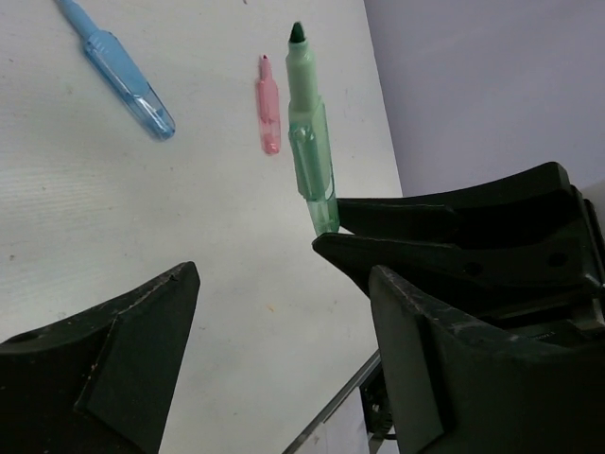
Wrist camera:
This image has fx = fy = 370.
To be in line with the blue pen at (104, 49), the fingertips should slide 0.132 m to the left.
The estimated depth of the pink pen at (267, 96) from the camera is 0.414 m.
To line up with the pink pen at (267, 96), the gripper must shift left.
The side of the gripper that the green marker at (309, 141) is on is the right.
